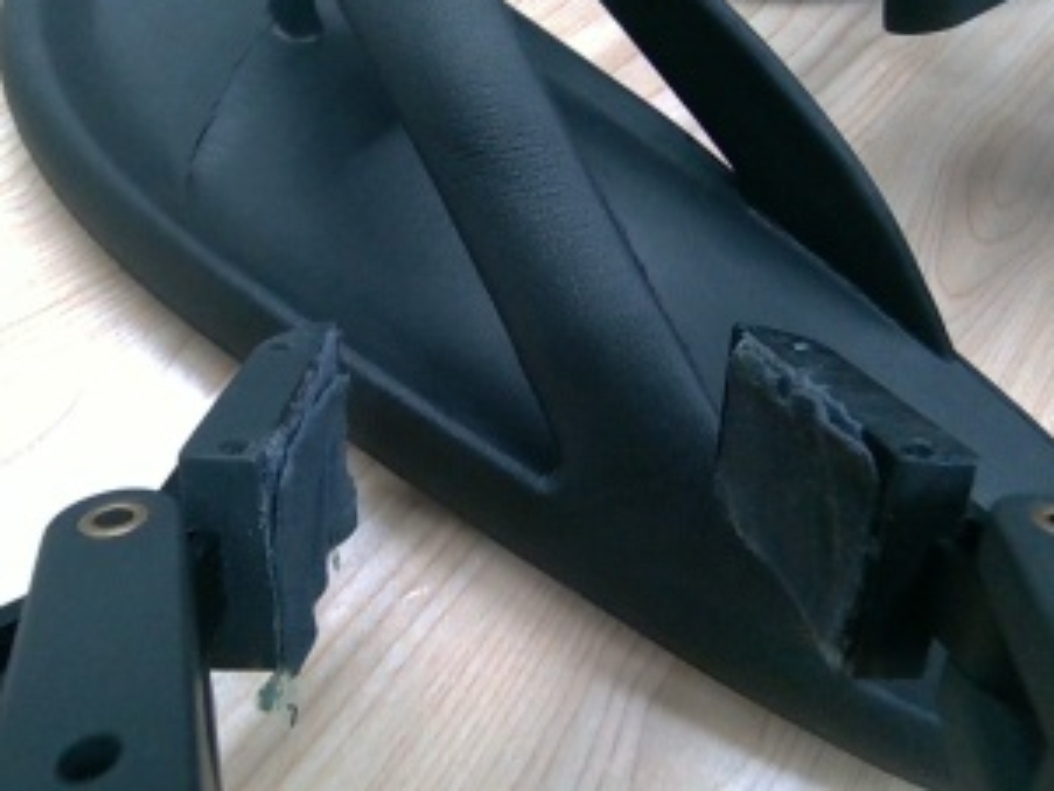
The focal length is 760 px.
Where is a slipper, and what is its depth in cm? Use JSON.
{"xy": [348, 155], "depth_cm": 16.1}
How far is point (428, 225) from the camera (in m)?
0.15
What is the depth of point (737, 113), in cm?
16.3
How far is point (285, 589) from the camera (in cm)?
7.3
